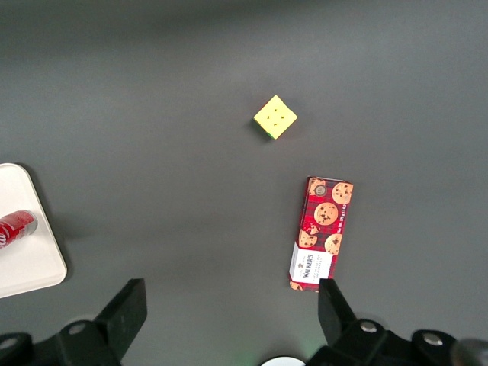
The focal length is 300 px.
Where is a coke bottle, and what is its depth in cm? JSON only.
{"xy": [15, 229], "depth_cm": 52.3}
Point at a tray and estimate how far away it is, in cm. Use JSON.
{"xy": [30, 263], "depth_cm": 61.5}
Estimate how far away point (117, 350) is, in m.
0.11
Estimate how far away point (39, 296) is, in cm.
63.3
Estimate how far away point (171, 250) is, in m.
0.63
